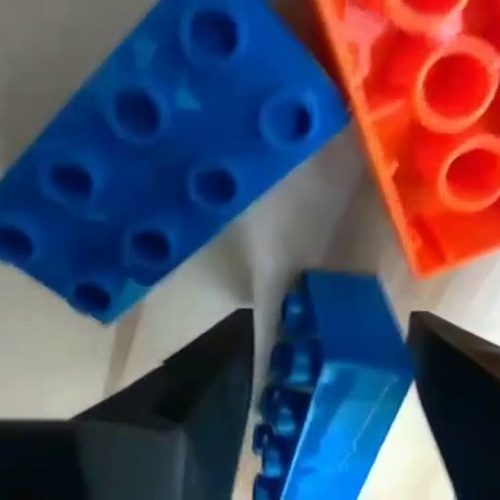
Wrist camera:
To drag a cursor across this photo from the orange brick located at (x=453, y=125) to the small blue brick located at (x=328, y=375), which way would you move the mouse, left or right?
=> left
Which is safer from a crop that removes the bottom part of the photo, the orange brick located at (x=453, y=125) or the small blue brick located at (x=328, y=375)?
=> the orange brick
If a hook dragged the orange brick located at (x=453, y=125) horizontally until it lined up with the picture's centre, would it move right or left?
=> left
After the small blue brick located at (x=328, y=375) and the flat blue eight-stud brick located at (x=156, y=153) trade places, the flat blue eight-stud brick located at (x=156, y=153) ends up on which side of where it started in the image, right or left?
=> right
